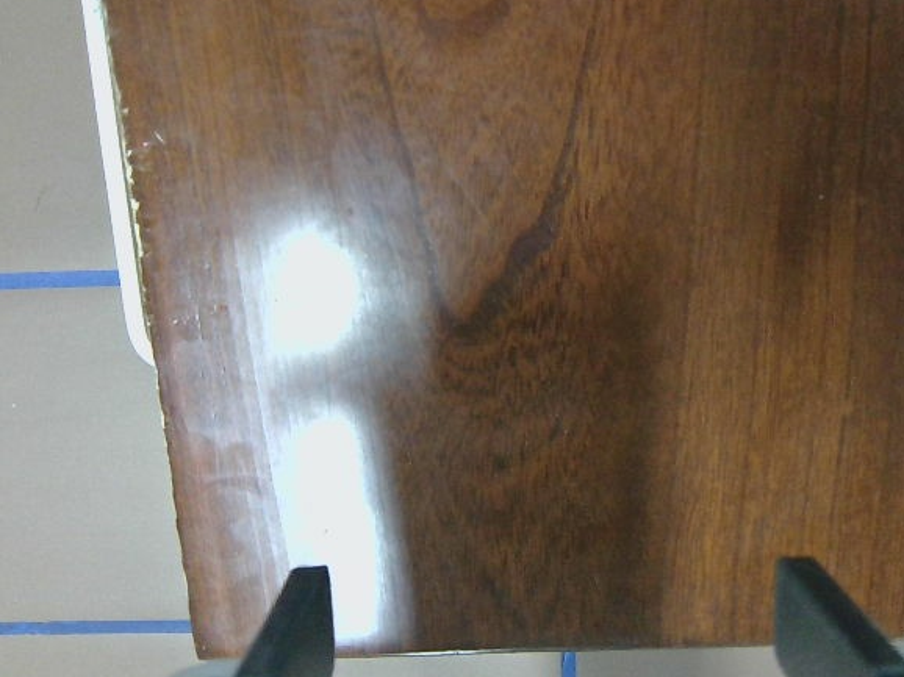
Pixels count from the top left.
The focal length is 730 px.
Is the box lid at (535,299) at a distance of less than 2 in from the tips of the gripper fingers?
no

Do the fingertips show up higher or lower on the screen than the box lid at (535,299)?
lower

